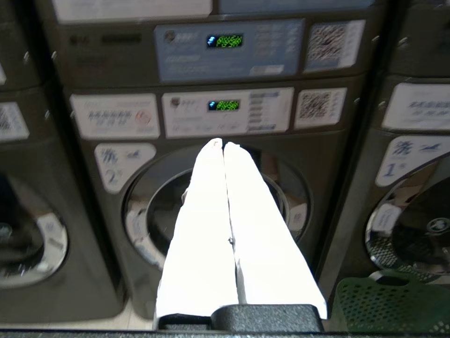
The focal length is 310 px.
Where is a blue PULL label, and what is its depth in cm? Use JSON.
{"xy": [222, 50], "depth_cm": 59.6}
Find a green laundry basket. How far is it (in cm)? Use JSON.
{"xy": [414, 308], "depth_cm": 105.2}
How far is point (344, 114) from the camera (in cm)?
70.4
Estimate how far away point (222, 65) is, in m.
0.613
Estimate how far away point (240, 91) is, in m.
0.649
